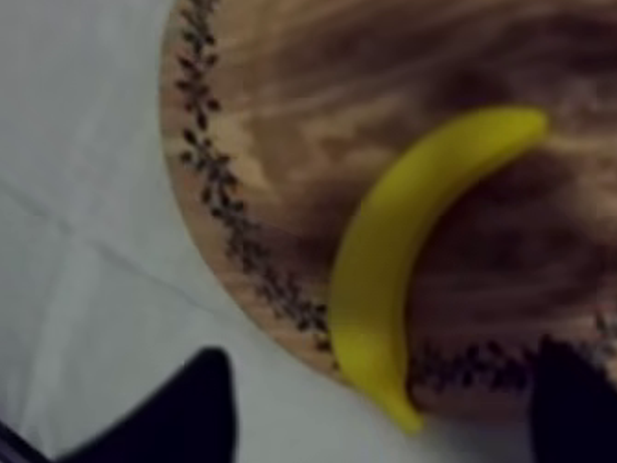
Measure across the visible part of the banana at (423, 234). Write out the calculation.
Real span ≈ 12.4 cm
Edge pixels: (358, 389), (476, 111)
Span in the image = √((476 − 358)² + (389 − 111)²) = 302 px
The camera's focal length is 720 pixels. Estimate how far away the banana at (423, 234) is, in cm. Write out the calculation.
Depth = focal length × real span ÷ span in the image = 720 × 12.4 ÷ 302 = 29.6 cm
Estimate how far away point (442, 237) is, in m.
0.316
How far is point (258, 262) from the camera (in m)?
0.327
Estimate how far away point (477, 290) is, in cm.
31.2
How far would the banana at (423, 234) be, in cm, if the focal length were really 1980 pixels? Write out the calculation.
Depth = focal length × real span ÷ span in the image = 1980 × 12.4 ÷ 302 = 81.3 cm
